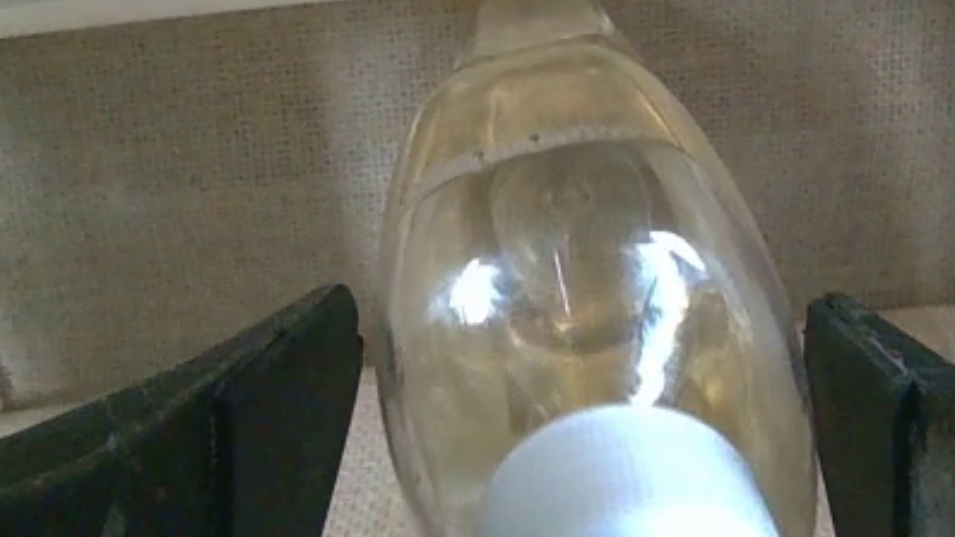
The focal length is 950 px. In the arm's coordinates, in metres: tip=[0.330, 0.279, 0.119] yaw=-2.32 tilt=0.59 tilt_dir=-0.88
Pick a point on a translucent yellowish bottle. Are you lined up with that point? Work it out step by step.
Translucent yellowish bottle: at (576, 292)
Where the gripper would land: (597, 292)
Error right in the image ≈ -0.005 m
Error up in the image ≈ 0.012 m
Image right, in the arm's axes = (cos(yaw), sin(yaw)) = (cos(-2.32), sin(-2.32)) = (-0.681, -0.732)
Image up, in the arm's axes = (-sin(yaw), cos(yaw)) = (0.732, -0.681)
Move = error right × image right + error up × image up = -0.005 × (-0.681, -0.732) + 0.012 × (0.732, -0.681) = (0.012, -0.005) m
Goal = tip + move = (0.330, 0.279) + (0.012, -0.005) = (0.342, 0.274) m
Distance to move = √(0.012² + (-0.005)²) = 0.013 m
Lined up (within 0.02 m)? 0.013 < 0.02, so yes
